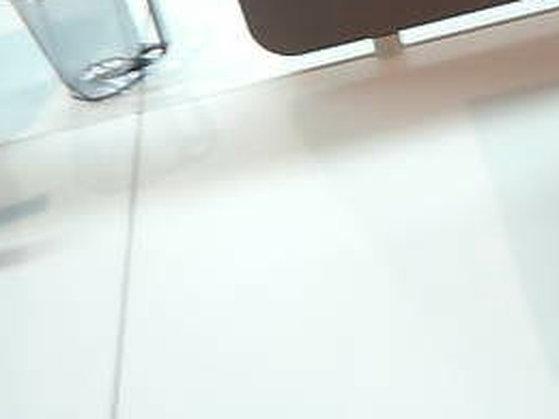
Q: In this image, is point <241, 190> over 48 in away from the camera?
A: Nope.
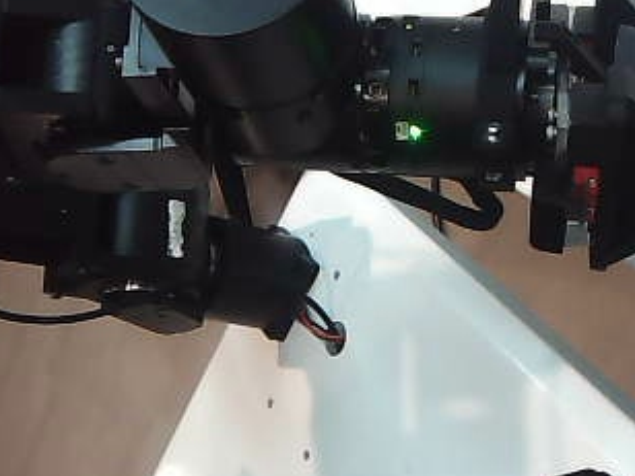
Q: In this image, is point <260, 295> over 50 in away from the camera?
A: Nope.
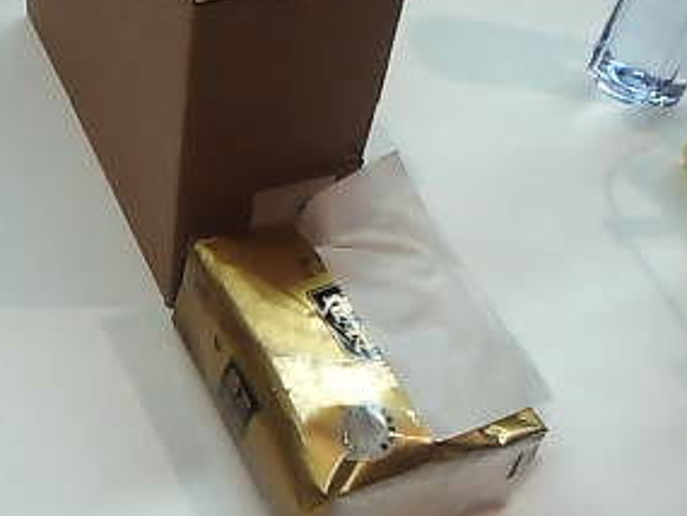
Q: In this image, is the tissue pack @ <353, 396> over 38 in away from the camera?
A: Nope.
